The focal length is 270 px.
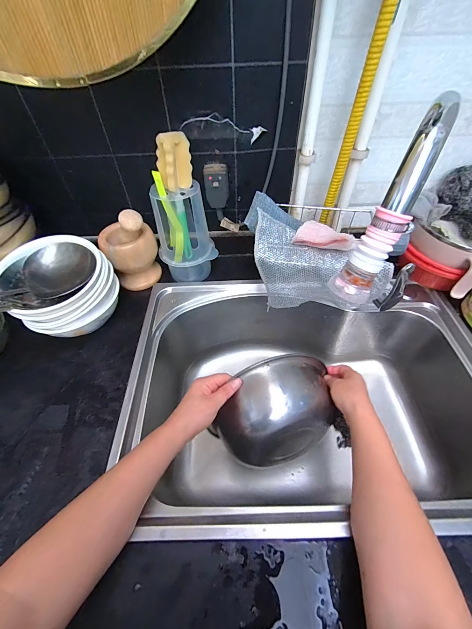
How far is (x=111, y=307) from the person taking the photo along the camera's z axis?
0.486 metres

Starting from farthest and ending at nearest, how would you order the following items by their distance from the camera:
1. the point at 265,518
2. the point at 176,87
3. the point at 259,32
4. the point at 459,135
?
the point at 459,135
the point at 176,87
the point at 259,32
the point at 265,518

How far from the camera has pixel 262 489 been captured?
1.647 ft

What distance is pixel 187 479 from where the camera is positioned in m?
0.474

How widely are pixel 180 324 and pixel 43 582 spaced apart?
0.376 metres

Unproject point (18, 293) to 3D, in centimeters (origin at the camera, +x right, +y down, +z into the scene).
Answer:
(-33.6, -3.2, 41.7)

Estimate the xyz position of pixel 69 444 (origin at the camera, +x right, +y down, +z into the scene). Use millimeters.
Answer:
(-236, 184, 382)

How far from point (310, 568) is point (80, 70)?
1.983 feet

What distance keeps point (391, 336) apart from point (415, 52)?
0.461m

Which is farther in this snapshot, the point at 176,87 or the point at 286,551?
the point at 176,87

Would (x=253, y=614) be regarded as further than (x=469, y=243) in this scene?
No

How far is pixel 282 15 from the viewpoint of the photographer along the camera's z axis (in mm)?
356

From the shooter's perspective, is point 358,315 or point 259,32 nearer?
point 259,32

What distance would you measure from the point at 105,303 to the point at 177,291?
0.470 ft

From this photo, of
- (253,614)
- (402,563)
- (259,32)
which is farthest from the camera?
(259,32)

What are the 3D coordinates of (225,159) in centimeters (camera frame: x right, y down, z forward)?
(-2.0, -27.7, 48.2)

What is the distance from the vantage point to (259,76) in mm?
404

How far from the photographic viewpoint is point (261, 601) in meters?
0.279

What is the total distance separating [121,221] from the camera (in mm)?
464

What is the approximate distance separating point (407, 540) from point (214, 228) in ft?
1.762

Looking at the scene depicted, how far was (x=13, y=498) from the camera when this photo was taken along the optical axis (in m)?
0.347

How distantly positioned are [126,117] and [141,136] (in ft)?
0.106

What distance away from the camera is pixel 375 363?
612 mm
